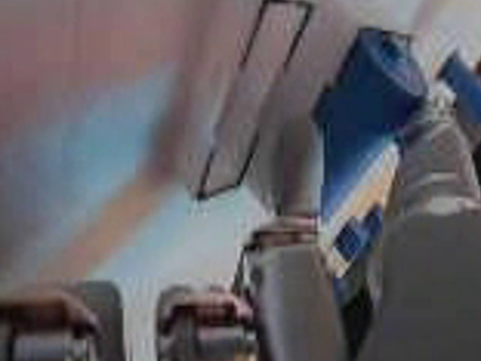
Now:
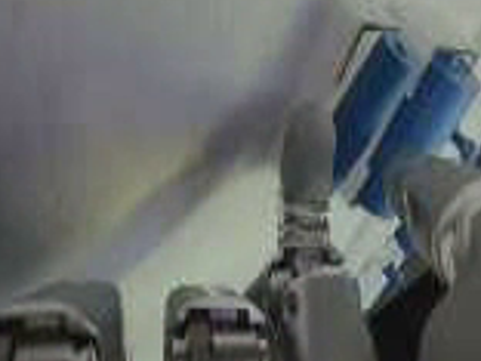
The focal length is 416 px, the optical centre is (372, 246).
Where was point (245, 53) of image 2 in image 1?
[136, 35]
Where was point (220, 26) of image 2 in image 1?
[102, 1]
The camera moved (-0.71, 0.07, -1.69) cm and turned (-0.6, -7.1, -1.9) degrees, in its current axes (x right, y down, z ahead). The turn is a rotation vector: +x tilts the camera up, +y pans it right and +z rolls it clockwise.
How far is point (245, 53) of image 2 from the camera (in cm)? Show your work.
Same point in image 1: (136, 35)
Lens distortion: too large to triangulate
Estimated depth ≈ 9.7 cm
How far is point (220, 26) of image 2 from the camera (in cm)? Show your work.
Same point in image 1: (102, 1)
Lens distortion: too large to triangulate
Estimated depth ≈ 8.6 cm
